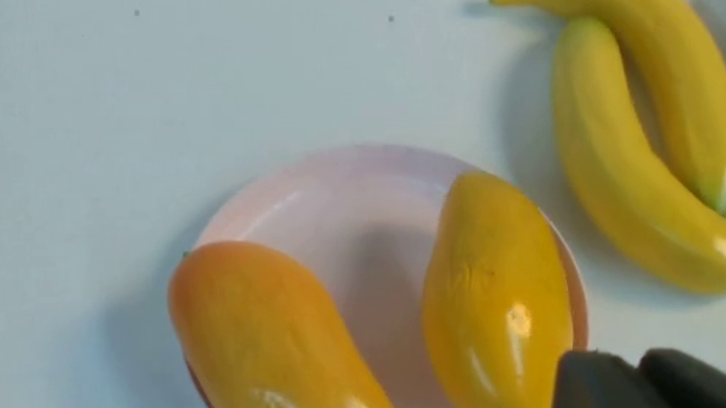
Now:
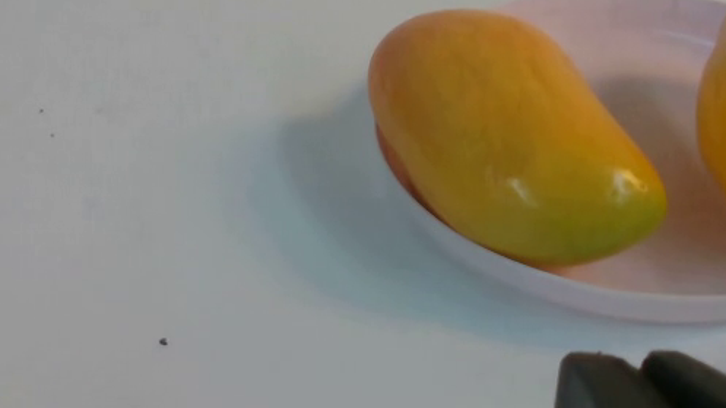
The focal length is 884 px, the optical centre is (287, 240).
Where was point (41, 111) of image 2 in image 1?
out of view
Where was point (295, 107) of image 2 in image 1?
[109, 288]
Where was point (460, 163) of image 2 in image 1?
out of view
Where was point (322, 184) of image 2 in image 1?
[142, 379]
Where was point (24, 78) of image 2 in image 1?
out of view
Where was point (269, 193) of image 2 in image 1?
[99, 395]
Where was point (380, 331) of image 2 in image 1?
out of view
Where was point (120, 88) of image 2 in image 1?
out of view
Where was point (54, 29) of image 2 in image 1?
out of view
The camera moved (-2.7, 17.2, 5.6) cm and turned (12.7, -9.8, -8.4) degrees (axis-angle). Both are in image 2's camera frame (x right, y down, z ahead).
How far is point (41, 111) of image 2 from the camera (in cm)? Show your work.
In image 1: out of view, so can't triangulate
Depth by eye: about 39.5 cm
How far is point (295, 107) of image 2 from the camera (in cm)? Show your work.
In image 1: (109, 288)
Lens distortion: small
Without the rotation = (109, 288) rotated by (-12.7, 9.8, 8.4) degrees = (239, 471)
Disparity in y = 471 - 107 = 364 px
Pixels from centre = 471 - 240 = 231 px
Depth = (focal length * move down - pixels from centre * move ahead) / disparity = (884 * 17.2 - 231 * 5.6) / 364 = (15204.8 - 1293.6) / 364 = 13911.2 / 364 = 38.2 cm
